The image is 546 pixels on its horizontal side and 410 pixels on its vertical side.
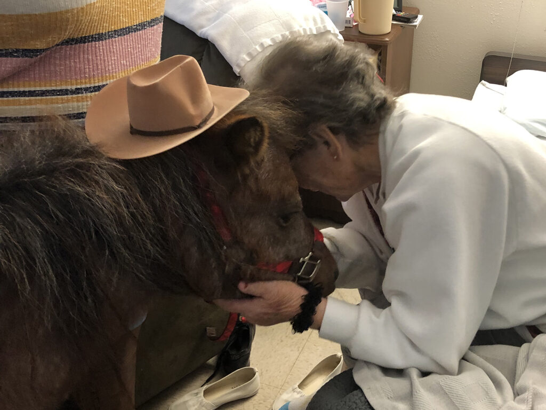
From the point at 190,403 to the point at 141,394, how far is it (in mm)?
135

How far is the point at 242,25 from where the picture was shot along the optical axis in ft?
4.42

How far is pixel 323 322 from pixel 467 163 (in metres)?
0.40

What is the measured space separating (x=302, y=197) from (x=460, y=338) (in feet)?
4.35

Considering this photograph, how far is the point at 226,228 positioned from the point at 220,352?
0.85m

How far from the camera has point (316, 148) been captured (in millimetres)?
964

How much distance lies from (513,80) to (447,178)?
57.0 inches

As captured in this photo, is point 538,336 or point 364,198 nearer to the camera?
point 538,336

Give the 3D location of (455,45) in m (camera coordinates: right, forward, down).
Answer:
(0.90, 2.53, -0.79)

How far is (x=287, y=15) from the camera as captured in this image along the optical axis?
136 cm

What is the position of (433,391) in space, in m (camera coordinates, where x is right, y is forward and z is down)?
(0.28, 0.91, 0.33)

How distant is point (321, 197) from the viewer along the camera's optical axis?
7.07 ft

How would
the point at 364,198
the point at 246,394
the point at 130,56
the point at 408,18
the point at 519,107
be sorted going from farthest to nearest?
the point at 408,18 → the point at 519,107 → the point at 246,394 → the point at 364,198 → the point at 130,56

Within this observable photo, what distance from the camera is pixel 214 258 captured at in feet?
2.72

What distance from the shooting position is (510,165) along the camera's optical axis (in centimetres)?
86

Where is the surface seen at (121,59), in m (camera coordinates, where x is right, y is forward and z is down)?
(-0.28, 0.96, -0.27)

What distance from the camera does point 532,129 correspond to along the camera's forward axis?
1726mm

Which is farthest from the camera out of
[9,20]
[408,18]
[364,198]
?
[408,18]

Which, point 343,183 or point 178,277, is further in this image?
point 343,183

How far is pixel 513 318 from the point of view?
0.96m

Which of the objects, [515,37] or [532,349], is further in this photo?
[515,37]

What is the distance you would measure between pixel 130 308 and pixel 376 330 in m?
0.46

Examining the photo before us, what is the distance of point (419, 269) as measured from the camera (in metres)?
0.91
